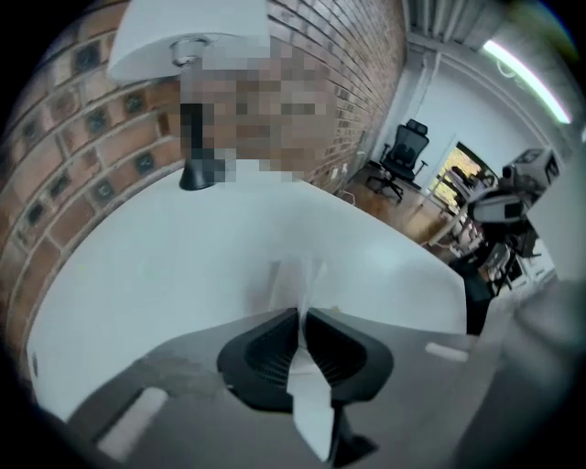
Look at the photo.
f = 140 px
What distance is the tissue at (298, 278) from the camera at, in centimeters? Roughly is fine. Roughly 13 centimeters from the viewpoint.
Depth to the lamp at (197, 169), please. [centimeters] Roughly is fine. About 18 centimeters from the camera.
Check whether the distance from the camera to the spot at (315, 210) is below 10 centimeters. no
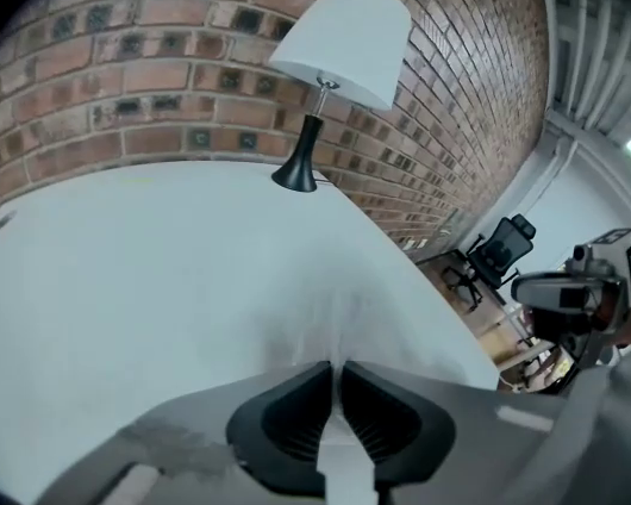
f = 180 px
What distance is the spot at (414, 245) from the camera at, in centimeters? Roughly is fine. Roughly 129 centimeters from the viewpoint.
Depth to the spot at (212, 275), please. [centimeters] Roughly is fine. About 15 centimeters from the camera.
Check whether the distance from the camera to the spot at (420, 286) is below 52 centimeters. yes
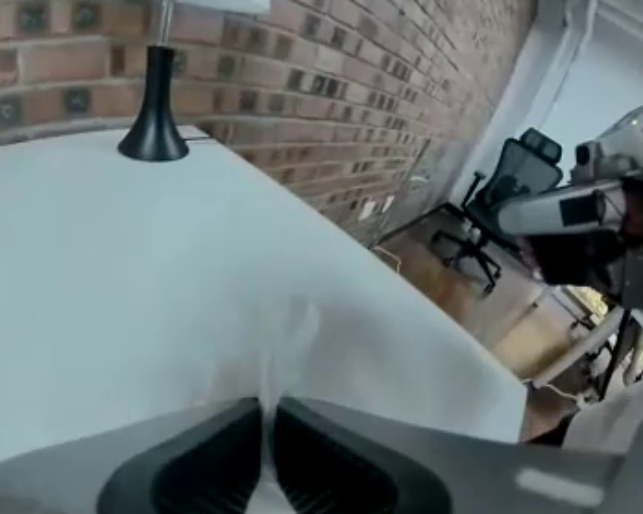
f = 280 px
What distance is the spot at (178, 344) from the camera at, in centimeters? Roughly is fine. Roughly 14 centimeters from the viewpoint.
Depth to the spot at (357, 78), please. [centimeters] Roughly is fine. About 71 centimeters from the camera.
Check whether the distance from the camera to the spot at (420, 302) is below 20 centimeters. no
